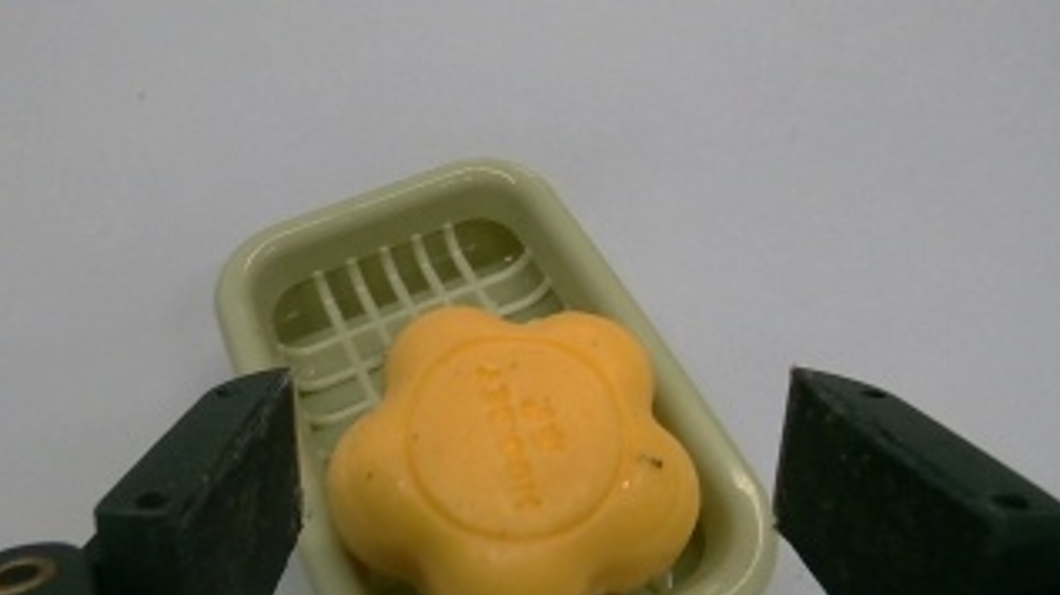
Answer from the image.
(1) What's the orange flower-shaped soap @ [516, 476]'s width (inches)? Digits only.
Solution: 2.3
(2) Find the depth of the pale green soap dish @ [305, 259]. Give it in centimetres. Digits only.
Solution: 17.4
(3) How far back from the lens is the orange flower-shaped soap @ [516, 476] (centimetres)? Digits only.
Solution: 11.9
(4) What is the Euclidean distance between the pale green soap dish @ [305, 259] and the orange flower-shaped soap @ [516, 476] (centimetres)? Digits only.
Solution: 8.5
